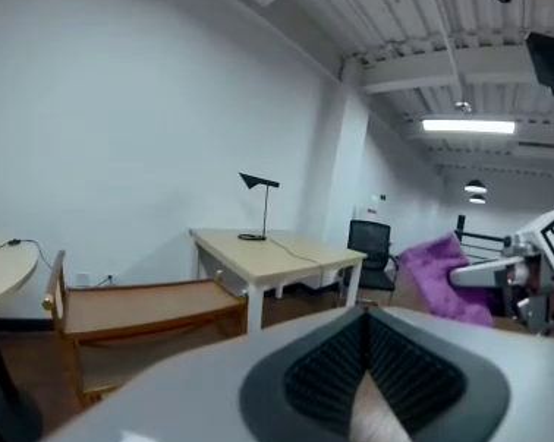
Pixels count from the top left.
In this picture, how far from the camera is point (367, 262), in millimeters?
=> 2092
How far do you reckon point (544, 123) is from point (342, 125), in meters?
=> 3.378
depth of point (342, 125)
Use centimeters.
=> 214.8
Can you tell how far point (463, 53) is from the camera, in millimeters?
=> 1256
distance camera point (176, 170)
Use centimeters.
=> 154.8
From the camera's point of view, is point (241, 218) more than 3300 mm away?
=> No
